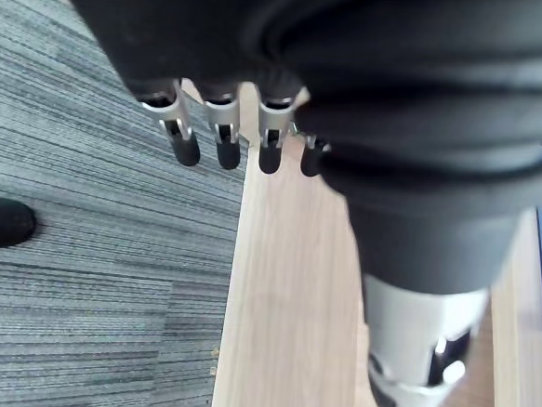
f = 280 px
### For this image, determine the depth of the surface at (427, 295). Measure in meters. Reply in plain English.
The surface at (427, 295) is at a depth of 0.056 m.

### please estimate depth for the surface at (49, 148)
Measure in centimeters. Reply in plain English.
Looking through the camera, the surface at (49, 148) is about 41.1 cm away.

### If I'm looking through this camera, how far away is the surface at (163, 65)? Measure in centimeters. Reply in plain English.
The range from the camera to the surface at (163, 65) is 7.0 cm.

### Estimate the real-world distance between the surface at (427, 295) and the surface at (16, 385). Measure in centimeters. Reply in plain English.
The distance separating the surface at (427, 295) and the surface at (16, 385) is roughly 51.4 cm.

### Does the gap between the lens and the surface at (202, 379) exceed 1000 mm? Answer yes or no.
No

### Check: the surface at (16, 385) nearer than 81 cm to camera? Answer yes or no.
Yes

